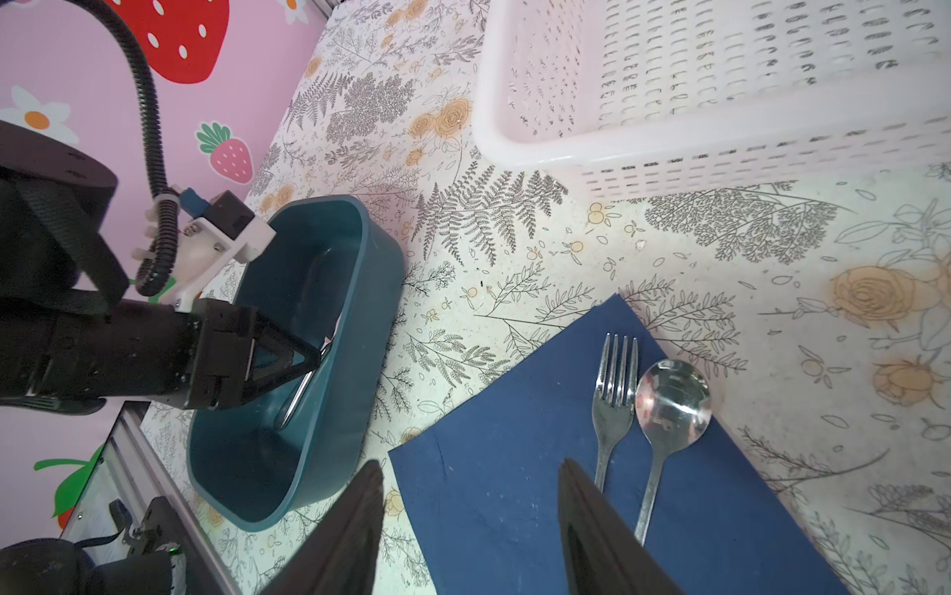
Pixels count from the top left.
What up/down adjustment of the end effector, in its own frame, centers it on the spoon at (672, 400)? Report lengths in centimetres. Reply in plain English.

For the arm to point straight at the spoon at (672, 400), its up/down shift in the end effector's frame is 4.2 cm down.

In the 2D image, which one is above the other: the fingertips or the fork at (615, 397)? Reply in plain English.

In the 2D image, the fork at (615, 397) is above the fingertips.

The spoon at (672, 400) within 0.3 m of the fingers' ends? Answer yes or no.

Yes

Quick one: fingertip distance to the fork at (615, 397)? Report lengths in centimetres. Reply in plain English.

The Euclidean distance from the gripper fingertips to the fork at (615, 397) is 13.7 cm.

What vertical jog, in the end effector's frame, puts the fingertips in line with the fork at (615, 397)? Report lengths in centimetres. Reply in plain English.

The up/down move of the end effector in its own frame that lines it up with the fork at (615, 397) is 5.6 cm down.

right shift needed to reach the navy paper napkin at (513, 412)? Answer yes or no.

Yes

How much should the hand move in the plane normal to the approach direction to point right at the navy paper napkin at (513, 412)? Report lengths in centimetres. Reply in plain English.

Aligning the claw with the navy paper napkin at (513, 412) in the gripper frame takes 3.2 cm right and 8.4 cm down.

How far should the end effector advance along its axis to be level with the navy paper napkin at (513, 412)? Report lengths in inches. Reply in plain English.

Measured along the approach axis, the fingertips are short of the navy paper napkin at (513, 412) by 4.2 in.

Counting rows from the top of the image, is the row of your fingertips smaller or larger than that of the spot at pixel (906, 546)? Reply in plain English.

The row number is smaller for the fingertips.

